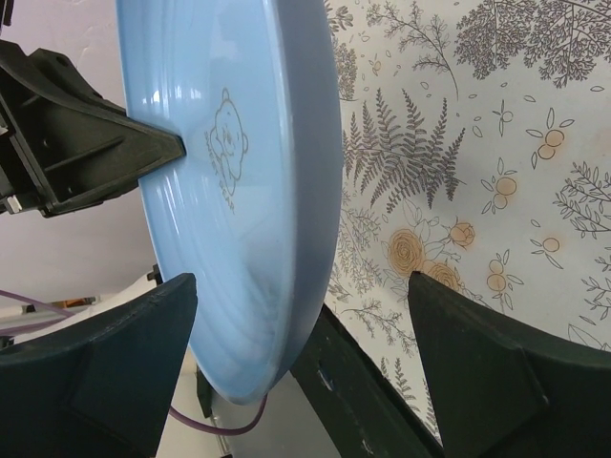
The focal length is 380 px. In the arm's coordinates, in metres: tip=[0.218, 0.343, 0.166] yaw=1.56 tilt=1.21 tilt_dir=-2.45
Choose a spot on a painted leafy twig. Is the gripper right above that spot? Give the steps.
Painted leafy twig: pixel (430, 35)
Spot straight below the gripper: (519, 256)
Offset right in the picture ≈ -0.069 m
Offset up in the picture ≈ 0.152 m
Picture right, in the arm's axes = (cos(yaw), sin(yaw)) = (cos(1.56), sin(1.56)) = (0.011, 1.000)
Picture up, in the arm's axes = (-sin(yaw), cos(yaw)) = (-1.000, 0.011)
Move = offset right × picture right + offset up × picture up = -0.069 × (0.011, 1.000) + 0.152 × (-1.000, 0.011) = (-0.153, -0.067) m
New position = tip + move = (0.218, 0.343) + (-0.153, -0.067) = (0.065, 0.276) m
Length of the move = √((-0.153)² + (-0.067)²) = 0.167 m
Lined up (within 0.02 m)? 0.167 ≥ 0.02, so no
